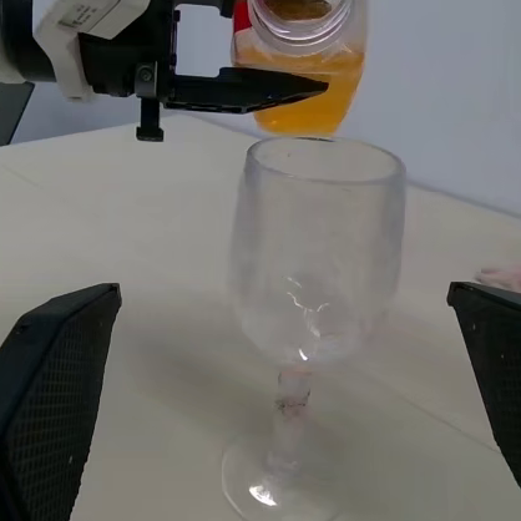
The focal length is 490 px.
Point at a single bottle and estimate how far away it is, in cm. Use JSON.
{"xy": [302, 41], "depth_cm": 18.7}
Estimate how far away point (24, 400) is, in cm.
6.1
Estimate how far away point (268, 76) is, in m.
0.20
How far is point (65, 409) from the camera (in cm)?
7.2
